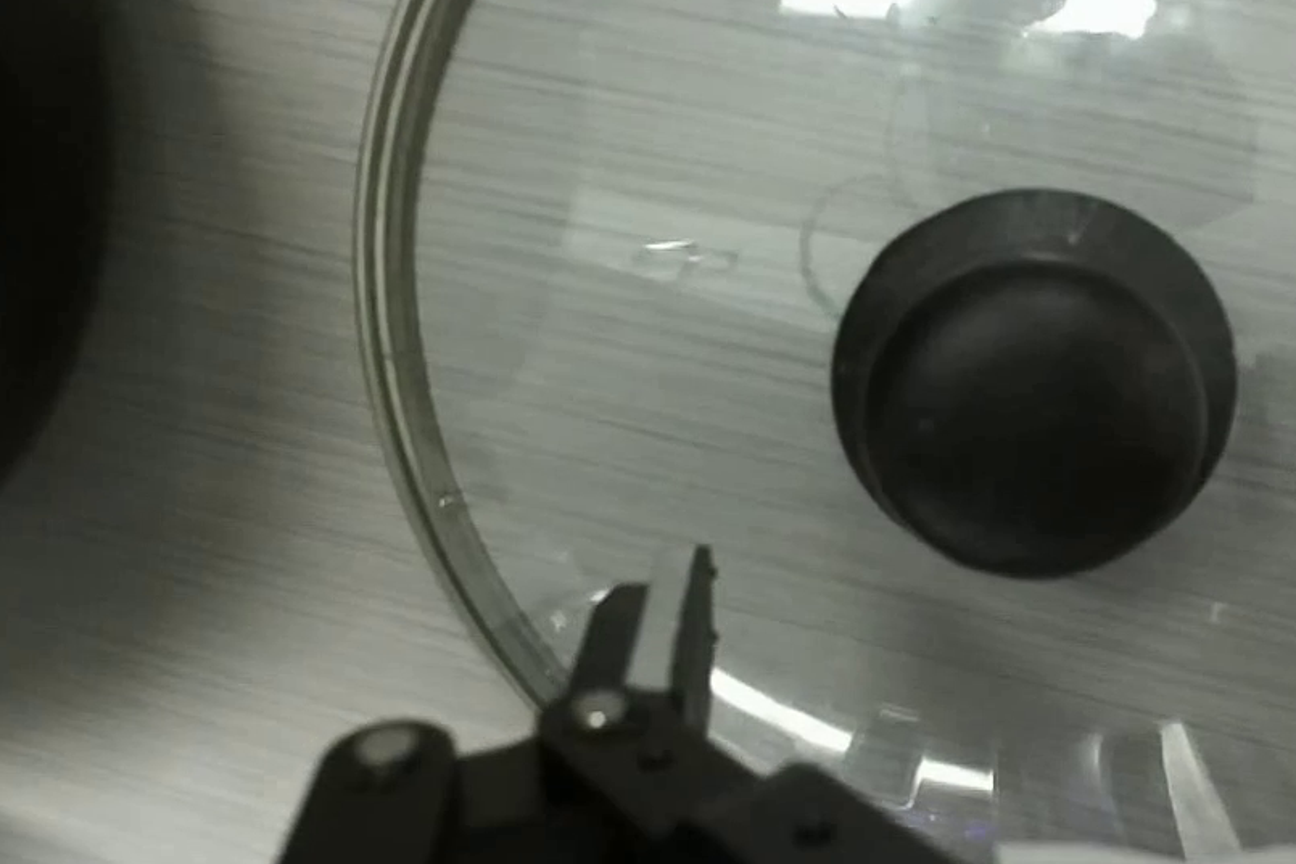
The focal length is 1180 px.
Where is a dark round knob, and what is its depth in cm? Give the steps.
Position in the image: (1037, 338)
Edge pixels: (869, 274), (1202, 488)
Size in the image = √((1202 - 869)² + (488 - 274)²) = 396 px
Actual size ≈ 5.5 cm
Distance = focal length · actual size / size in the image = 1180 · 5.5 / 396 = 16.4 cm
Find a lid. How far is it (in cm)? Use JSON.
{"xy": [1066, 250], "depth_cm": 15.7}
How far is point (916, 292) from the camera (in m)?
0.162
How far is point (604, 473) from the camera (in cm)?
23.4
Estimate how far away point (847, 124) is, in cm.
20.3
